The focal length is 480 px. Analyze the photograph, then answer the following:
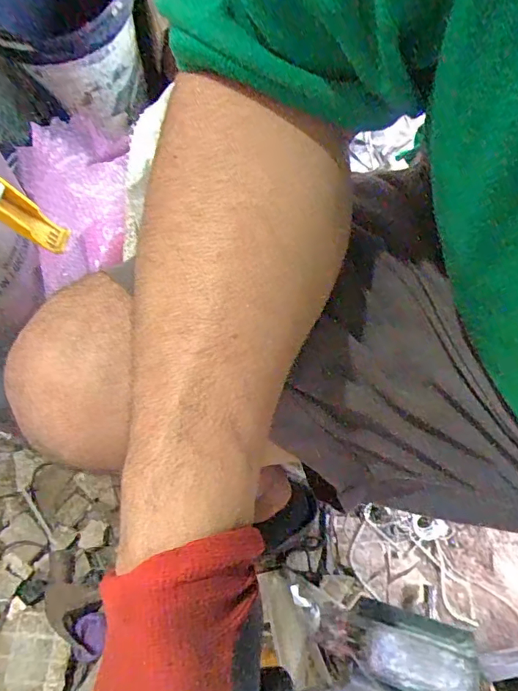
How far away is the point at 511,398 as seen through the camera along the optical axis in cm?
26.1

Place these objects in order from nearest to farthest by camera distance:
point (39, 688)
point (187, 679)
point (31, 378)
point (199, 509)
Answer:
1. point (187, 679)
2. point (199, 509)
3. point (31, 378)
4. point (39, 688)

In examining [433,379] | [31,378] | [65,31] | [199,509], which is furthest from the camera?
[65,31]

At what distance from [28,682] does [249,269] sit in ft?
2.14

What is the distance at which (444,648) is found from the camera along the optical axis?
0.40 m

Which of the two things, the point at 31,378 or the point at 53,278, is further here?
the point at 53,278

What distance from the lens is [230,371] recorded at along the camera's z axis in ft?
0.65

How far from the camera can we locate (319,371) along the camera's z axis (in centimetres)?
28.2

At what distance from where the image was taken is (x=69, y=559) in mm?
638

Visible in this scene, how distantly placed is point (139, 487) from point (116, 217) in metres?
0.58

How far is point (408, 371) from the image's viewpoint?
11.85 inches

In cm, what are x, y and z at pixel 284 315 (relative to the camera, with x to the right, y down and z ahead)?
(1.2, -1.3, 22.0)

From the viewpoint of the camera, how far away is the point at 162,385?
0.637 feet

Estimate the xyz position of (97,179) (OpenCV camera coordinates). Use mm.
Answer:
(-199, -202, 594)

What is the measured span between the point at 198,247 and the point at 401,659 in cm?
37.4

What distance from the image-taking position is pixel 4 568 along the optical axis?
64.3cm

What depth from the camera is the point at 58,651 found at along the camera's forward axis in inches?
23.50

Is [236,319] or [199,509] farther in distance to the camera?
[236,319]

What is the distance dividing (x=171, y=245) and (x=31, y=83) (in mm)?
676

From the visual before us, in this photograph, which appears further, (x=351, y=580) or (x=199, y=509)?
(x=351, y=580)

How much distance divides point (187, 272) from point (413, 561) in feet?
2.08

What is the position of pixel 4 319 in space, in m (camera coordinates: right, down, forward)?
(-0.335, -0.033, 0.623)

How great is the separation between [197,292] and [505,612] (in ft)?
2.26
